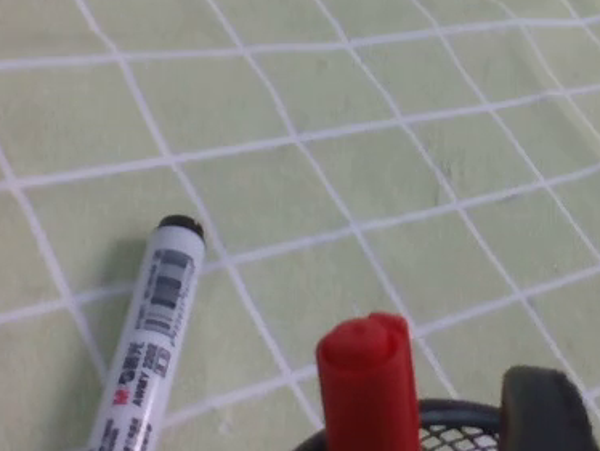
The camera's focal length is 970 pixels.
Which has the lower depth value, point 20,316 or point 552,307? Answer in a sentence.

Of point 20,316 and point 552,307, the camera is closer to point 20,316.

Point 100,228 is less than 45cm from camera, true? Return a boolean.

true

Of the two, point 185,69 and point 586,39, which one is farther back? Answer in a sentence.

For point 185,69 versus point 586,39, the deeper object is point 586,39.

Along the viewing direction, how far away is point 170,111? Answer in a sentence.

From the viewpoint of this photo, point 170,111 is 31.4cm away.

